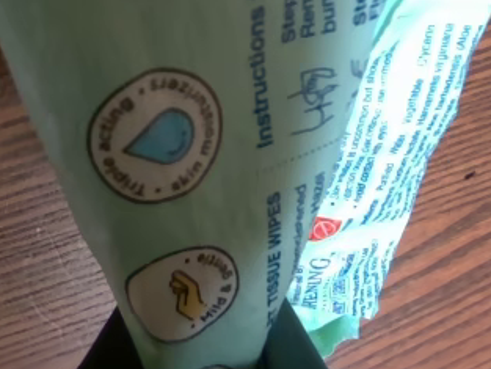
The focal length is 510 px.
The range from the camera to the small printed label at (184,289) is 6.4 cm.
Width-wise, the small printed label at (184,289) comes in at 1.4 cm.
